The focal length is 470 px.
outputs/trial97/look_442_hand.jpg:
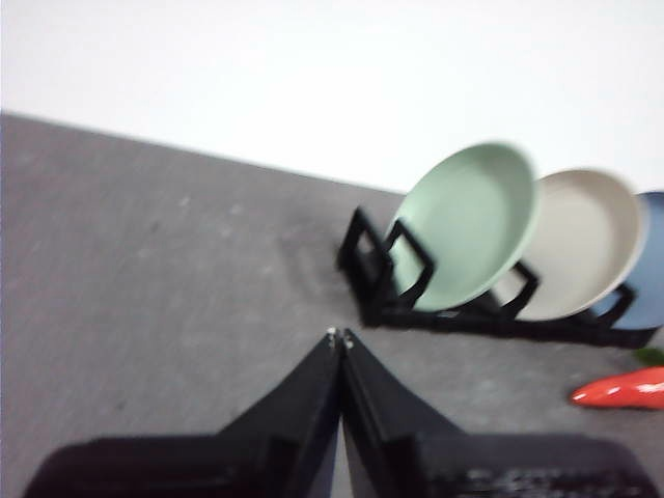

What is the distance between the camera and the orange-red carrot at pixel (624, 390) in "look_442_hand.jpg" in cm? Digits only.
46.5
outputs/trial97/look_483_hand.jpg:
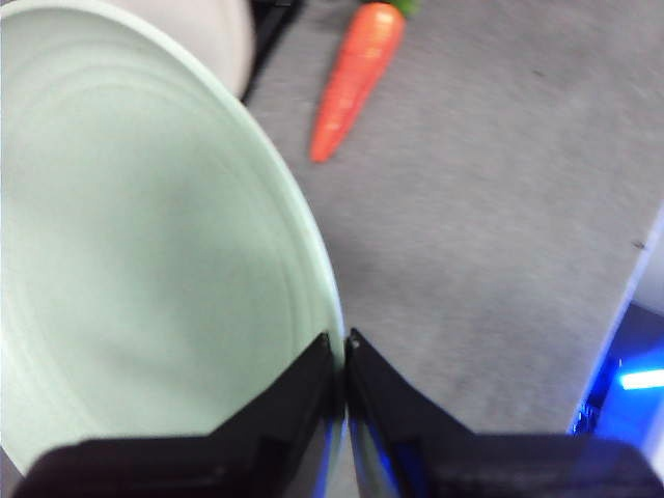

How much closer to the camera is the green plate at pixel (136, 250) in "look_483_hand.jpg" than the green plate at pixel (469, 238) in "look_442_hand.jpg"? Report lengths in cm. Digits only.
35.0
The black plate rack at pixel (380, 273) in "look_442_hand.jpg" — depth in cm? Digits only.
45.8
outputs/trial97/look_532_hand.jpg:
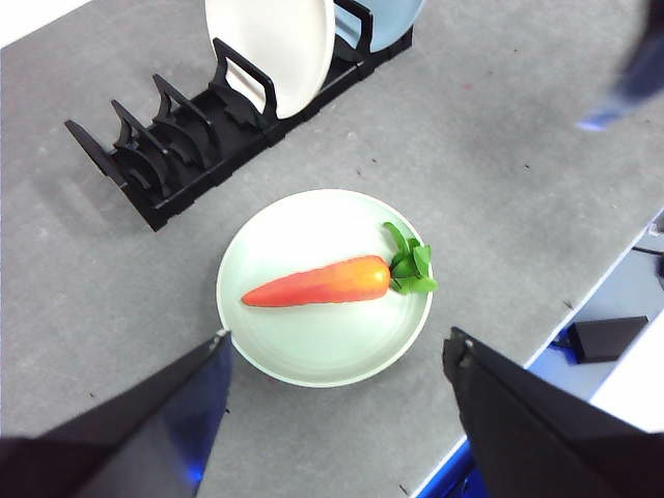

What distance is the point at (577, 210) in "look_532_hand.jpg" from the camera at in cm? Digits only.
48.8
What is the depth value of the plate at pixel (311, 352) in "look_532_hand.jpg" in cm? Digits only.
42.6
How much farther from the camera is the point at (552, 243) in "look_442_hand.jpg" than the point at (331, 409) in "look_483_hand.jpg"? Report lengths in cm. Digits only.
45.3
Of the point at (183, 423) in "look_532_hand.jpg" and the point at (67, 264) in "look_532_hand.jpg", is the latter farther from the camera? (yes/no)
Yes.
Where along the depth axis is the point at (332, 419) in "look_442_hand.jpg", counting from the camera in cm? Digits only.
11.2
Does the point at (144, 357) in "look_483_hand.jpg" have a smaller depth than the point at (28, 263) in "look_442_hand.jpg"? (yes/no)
Yes.
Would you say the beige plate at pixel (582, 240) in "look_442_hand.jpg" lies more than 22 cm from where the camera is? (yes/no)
Yes.
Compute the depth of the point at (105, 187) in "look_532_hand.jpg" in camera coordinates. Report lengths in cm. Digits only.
53.7
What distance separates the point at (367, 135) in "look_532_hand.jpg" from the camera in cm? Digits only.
55.5
